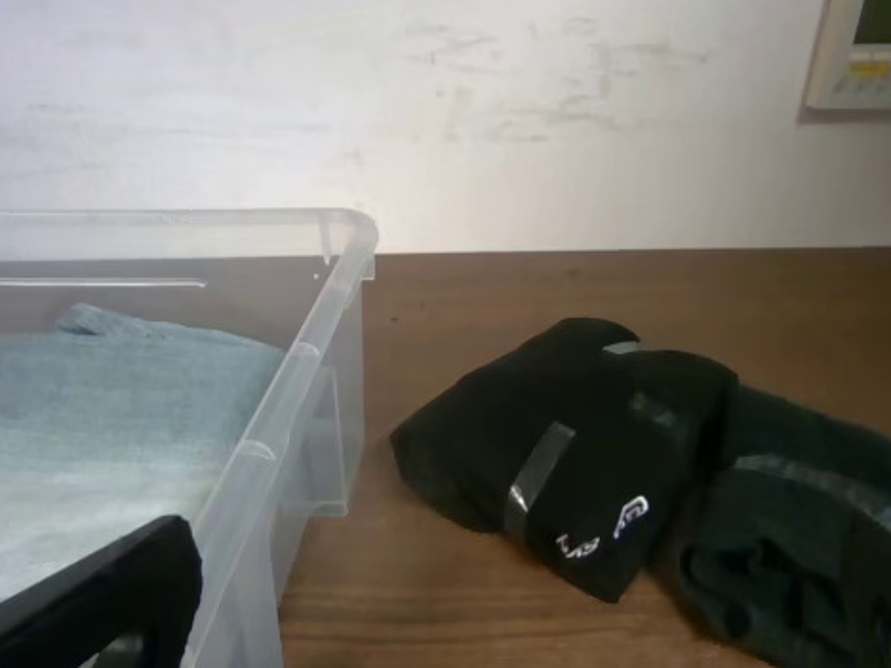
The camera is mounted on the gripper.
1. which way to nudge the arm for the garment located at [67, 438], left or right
Left.
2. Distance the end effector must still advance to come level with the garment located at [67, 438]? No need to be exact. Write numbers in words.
Sixteen centimetres.
